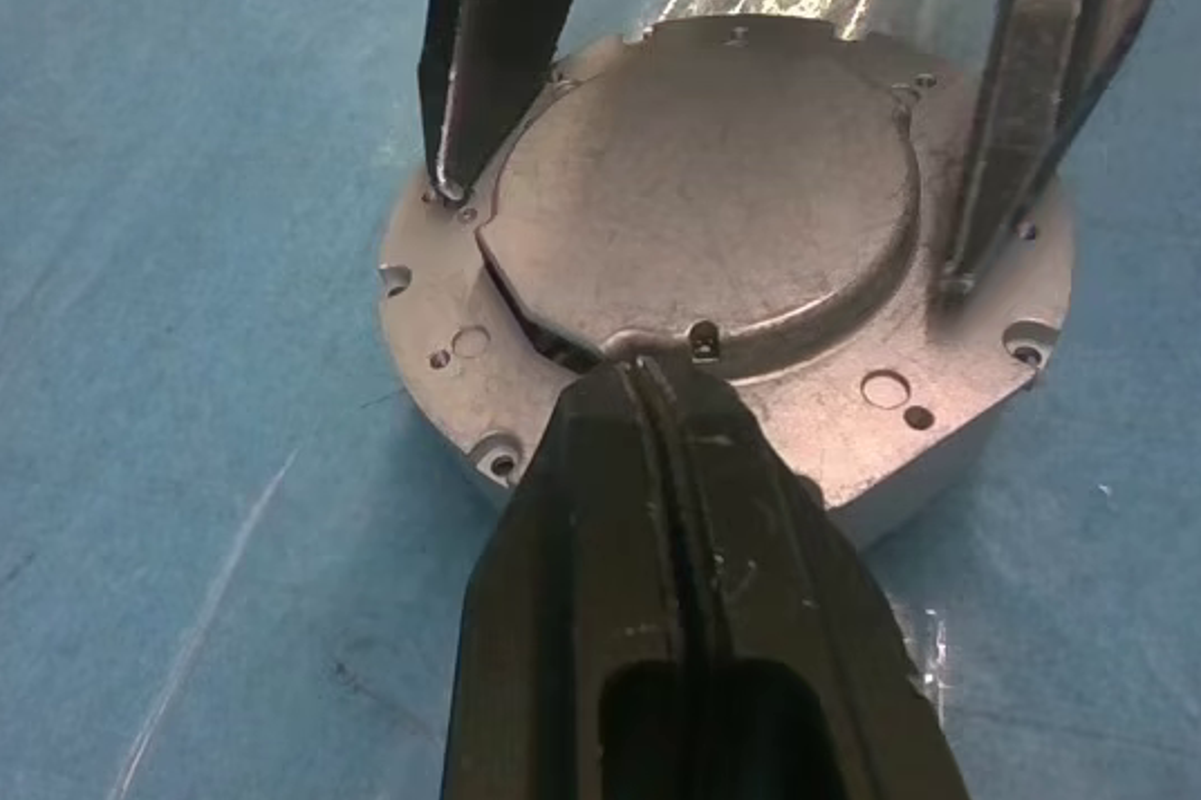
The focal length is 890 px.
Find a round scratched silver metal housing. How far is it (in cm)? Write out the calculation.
Pixel: (720, 191)
Opposite edges: (390, 223), (1065, 311)
Size in pixels = √((1065 - 390)² + (311 - 223)²) = 681 px
Actual size ≈ 9.3 cm
Depth = focal length × actual size / size in pixels = 890 × 9.3 / 681 = 12.2 cm
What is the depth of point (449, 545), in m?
0.140
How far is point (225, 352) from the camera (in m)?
0.168
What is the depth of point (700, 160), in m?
0.125
